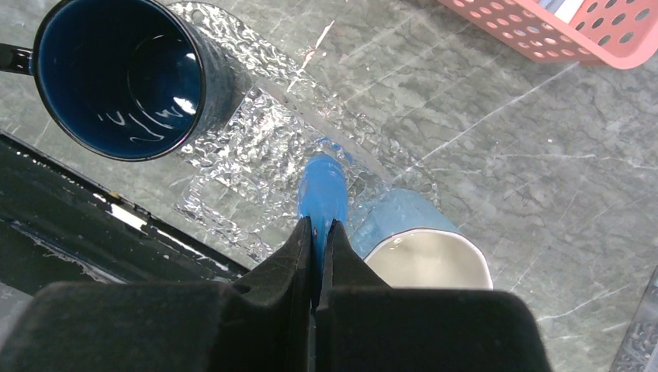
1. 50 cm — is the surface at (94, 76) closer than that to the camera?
Yes.
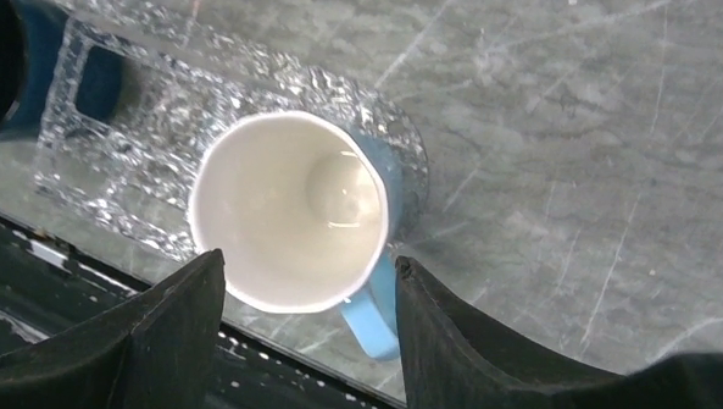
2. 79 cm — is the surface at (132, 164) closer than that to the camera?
Yes.
